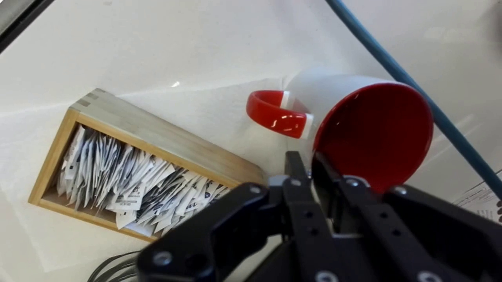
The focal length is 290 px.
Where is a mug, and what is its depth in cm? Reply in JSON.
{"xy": [356, 118], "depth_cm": 27.1}
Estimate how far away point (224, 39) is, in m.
0.262
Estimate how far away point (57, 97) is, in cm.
25.8
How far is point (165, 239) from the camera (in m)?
0.091
